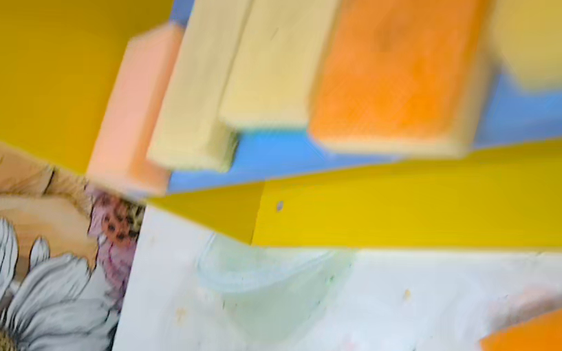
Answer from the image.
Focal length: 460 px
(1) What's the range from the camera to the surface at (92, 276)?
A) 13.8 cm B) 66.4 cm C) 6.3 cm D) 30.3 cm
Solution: B
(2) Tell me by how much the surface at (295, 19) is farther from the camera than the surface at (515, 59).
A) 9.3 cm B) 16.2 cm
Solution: A
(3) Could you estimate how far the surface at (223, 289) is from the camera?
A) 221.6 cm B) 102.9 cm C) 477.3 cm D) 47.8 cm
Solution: D
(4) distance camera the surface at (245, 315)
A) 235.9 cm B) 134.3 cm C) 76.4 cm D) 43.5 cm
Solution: D
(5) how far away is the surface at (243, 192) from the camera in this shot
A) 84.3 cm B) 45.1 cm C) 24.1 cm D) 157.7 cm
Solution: B
